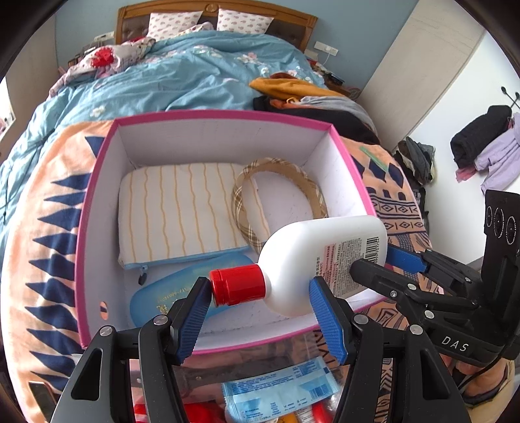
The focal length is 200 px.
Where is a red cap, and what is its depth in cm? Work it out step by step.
Pixel: (237, 285)
Endpoints: (212, 289), (264, 279)
Span in pixels = √((264 - 212)² + (289 - 279)²) = 53 px
Physical span ≈ 3.1 cm
Depth = focal length · physical span / span in pixels = 200 · 3.1 / 53 = 11.7 cm
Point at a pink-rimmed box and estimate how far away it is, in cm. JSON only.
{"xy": [97, 182], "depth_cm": 14.4}
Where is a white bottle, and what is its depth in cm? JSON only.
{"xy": [325, 256], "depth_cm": 12.3}
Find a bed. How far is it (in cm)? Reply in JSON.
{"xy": [182, 75], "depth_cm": 56.7}
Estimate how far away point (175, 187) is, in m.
0.239
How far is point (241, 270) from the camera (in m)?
0.116
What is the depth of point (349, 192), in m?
0.236
